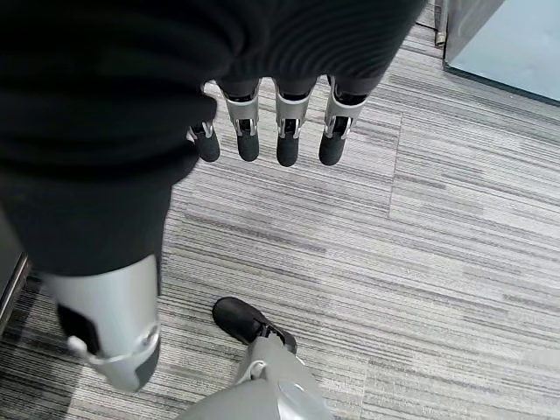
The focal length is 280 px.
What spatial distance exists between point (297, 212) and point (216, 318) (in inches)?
10.90

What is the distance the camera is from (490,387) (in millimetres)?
541

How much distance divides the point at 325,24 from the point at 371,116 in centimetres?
71.5

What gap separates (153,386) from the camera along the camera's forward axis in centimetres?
51.5

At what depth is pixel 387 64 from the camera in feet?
0.27

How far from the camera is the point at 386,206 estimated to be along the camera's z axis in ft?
2.07

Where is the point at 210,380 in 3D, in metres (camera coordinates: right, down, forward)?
(-0.106, 0.295, 0.522)

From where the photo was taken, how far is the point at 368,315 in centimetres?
56.3

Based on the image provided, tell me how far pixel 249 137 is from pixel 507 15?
0.75 meters

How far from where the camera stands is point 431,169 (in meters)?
0.66

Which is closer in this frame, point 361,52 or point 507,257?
point 361,52

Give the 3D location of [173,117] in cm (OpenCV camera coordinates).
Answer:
(-2.1, -2.4, 6.3)

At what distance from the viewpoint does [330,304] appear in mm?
563

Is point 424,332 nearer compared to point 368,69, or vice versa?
point 368,69

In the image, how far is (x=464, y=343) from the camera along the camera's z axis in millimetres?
560

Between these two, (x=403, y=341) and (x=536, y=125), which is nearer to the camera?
(x=403, y=341)

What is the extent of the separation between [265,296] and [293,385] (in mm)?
321

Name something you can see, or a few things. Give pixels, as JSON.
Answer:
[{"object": "grey floor", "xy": [456, 262]}]
